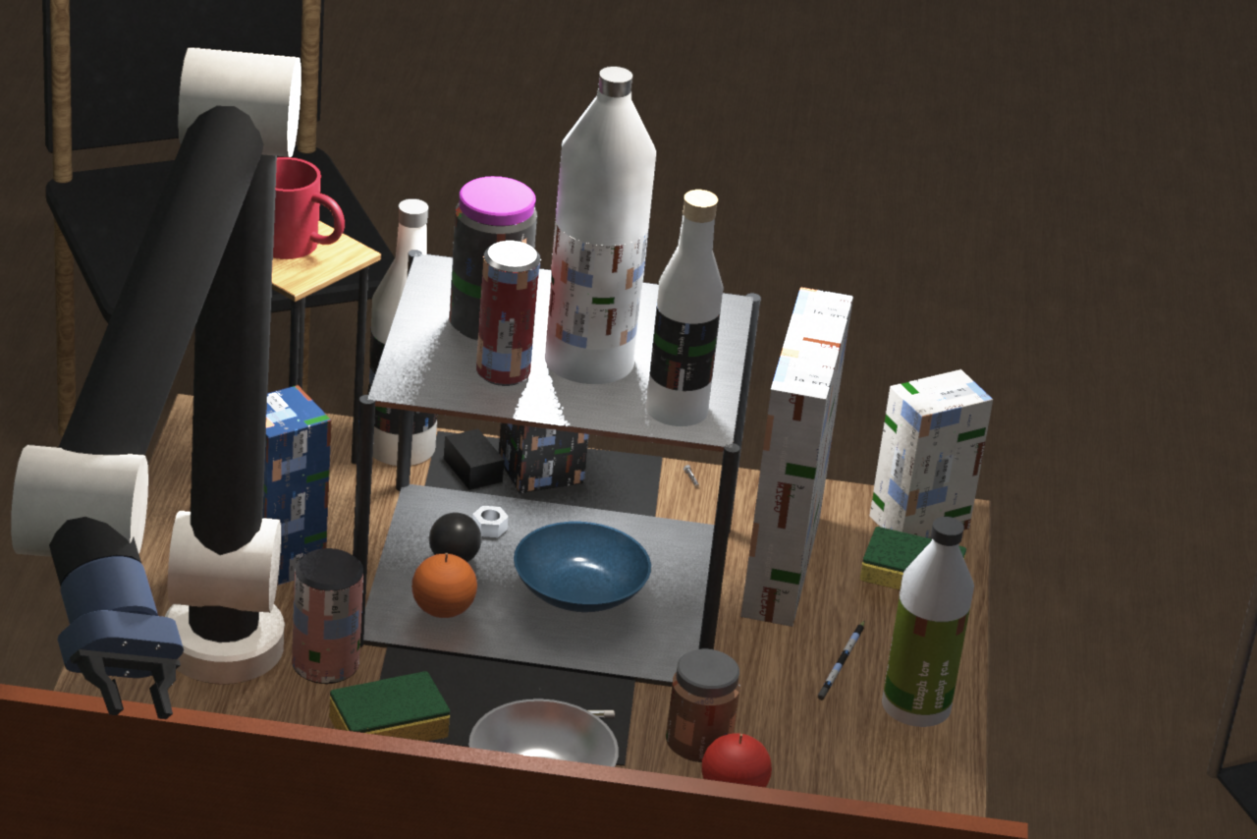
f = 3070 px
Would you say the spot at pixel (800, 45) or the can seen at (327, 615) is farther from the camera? The spot at pixel (800, 45)
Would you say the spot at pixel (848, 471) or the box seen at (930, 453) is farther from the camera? The spot at pixel (848, 471)
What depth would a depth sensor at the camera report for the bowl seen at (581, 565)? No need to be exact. 318 centimeters
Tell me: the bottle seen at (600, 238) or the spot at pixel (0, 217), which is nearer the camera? The bottle seen at (600, 238)
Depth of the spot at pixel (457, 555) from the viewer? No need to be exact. 314 centimeters
